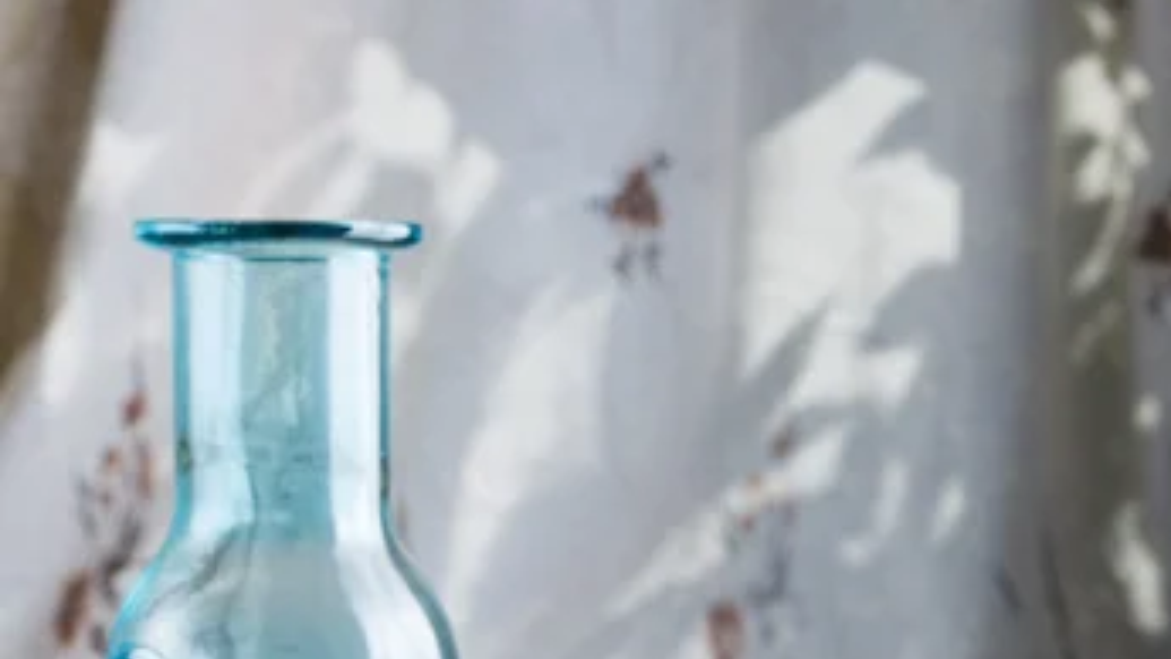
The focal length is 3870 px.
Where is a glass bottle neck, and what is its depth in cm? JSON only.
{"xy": [283, 392], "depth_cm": 79.9}
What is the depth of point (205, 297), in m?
0.798
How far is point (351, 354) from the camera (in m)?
0.803
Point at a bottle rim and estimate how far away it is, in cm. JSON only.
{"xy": [276, 232], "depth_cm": 78.2}
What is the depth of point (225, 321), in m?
0.797
